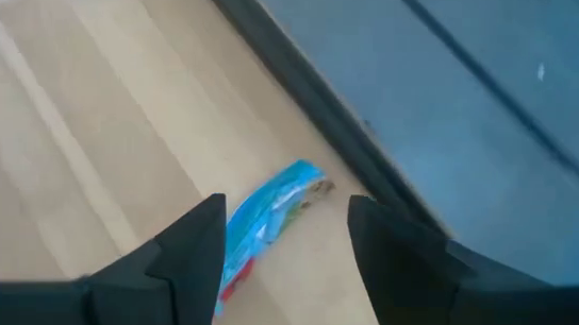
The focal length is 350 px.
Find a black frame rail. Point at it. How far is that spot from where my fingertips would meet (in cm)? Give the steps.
Where the fingertips would meet: at (292, 217), depth ~ 10.9 cm
Black frame rail: at (343, 137), depth ~ 25.1 cm
Ahead = object depth - fingertip depth = 25.1 - 10.9 = 14.2 cm
Right of the fingertips ~ 5.1 cm
Down from the fingertips ~ -3.4 cm
Distance = sqrt(ahead**2 + right**2 + down**2) = sqrt(14.2**2 + 5.1**2 + (-3.4)**2) = 15.5 cm
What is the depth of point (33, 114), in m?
0.22
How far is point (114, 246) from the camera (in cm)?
20.5
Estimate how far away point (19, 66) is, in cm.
23.0
